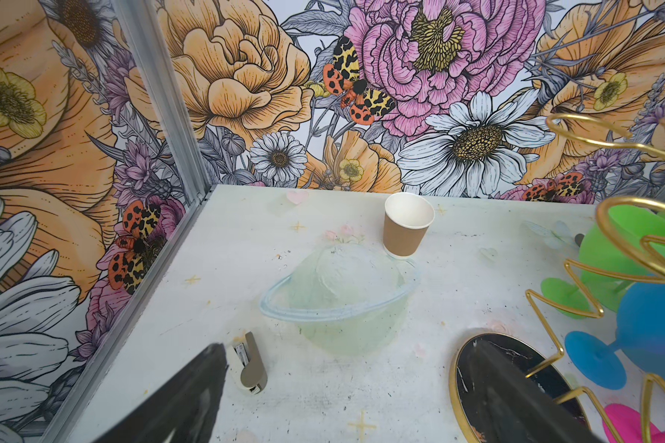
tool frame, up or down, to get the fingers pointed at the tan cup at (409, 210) down
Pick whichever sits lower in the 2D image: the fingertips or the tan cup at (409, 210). the fingertips
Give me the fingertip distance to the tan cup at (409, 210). about 38.3 centimeters
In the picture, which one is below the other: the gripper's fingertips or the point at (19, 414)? the point at (19, 414)
